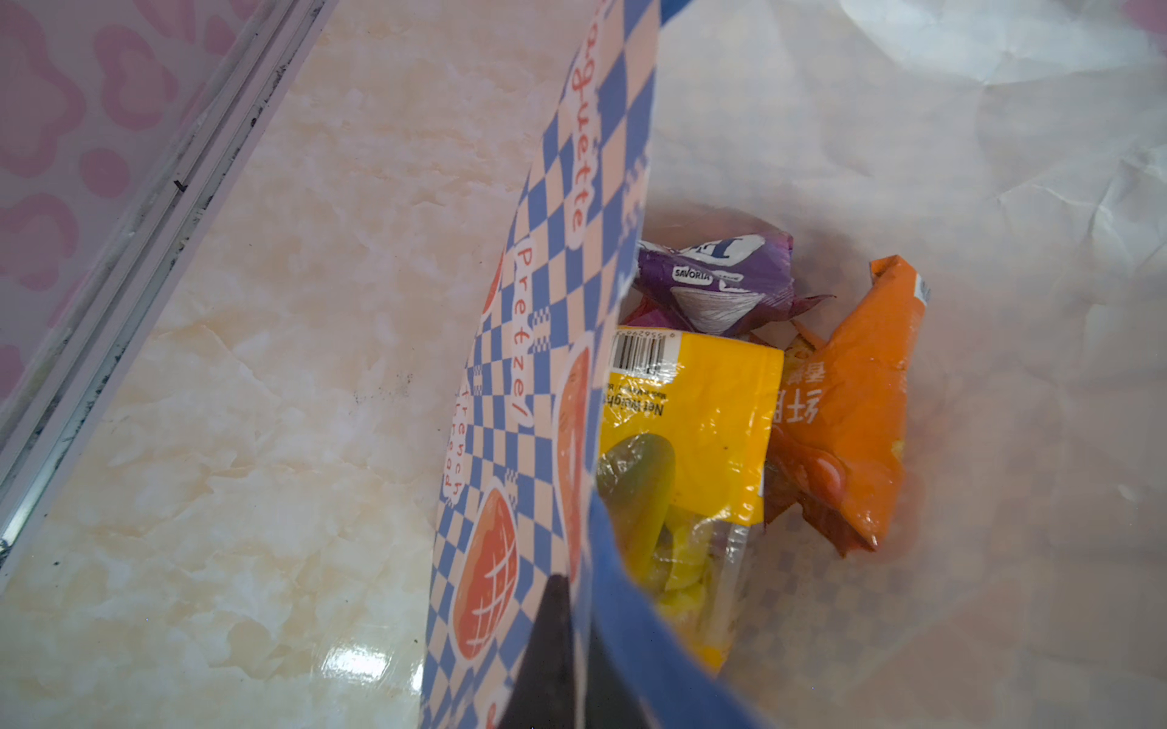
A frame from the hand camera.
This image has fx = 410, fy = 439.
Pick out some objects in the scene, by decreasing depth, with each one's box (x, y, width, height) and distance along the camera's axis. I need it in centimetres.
1. purple snack packet: [635, 230, 193, 107]; 20.7 cm
2. orange snack packet: [765, 256, 164, 300]; 17.9 cm
3. yellow snack packet: [597, 327, 187, 347]; 16.7 cm
4. blue checkered paper bag: [421, 0, 328, 729]; 7.9 cm

